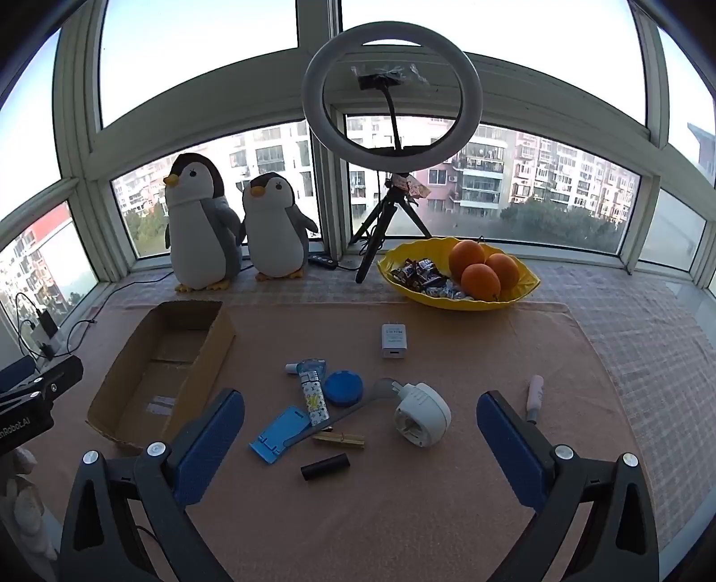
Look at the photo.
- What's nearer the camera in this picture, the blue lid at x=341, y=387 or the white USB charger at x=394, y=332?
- the blue lid
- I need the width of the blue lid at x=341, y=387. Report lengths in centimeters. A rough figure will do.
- 5 centimeters
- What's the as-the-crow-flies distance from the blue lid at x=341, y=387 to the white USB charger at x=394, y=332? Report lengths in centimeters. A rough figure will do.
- 11 centimeters
